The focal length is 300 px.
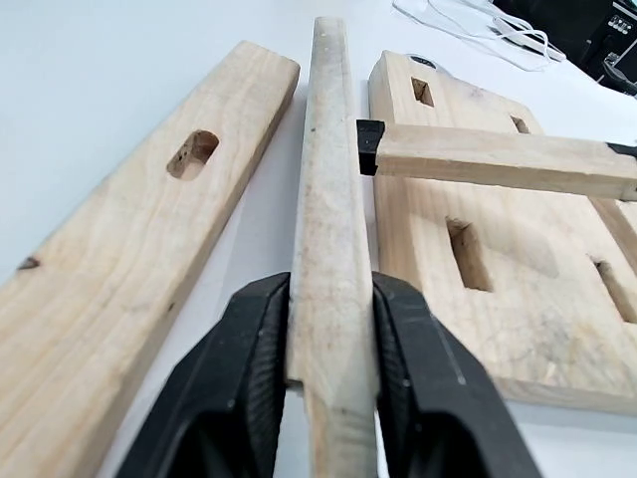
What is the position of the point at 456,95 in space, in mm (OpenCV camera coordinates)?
(97, -123, 225)

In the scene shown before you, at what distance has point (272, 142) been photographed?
0.165m

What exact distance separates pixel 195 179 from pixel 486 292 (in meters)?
0.118

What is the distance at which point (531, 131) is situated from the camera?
0.229 m

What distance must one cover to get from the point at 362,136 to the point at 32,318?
0.126m

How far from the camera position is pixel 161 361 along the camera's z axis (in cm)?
8.9

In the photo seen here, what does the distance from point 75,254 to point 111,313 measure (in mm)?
22

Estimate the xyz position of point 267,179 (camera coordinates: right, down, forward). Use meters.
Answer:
(-0.028, -0.040, 0.148)

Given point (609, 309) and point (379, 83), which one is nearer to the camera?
point (609, 309)

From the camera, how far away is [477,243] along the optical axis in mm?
134

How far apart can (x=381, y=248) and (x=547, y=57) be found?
2.280 ft

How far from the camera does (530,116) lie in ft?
0.815

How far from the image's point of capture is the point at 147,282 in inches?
3.34

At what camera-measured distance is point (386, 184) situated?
155 mm

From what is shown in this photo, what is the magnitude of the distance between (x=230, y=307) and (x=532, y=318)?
0.113m

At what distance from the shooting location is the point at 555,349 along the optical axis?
111mm

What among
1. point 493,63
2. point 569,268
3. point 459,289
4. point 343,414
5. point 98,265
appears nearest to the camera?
point 343,414

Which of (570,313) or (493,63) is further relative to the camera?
(493,63)

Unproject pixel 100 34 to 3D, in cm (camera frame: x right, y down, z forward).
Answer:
(-13.4, -13.4, 17.8)

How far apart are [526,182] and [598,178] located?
0.028 meters

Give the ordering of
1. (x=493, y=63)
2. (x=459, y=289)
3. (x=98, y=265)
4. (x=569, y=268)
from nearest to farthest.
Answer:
(x=98, y=265) < (x=459, y=289) < (x=569, y=268) < (x=493, y=63)

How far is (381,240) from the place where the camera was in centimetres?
14.2

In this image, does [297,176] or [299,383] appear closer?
[299,383]
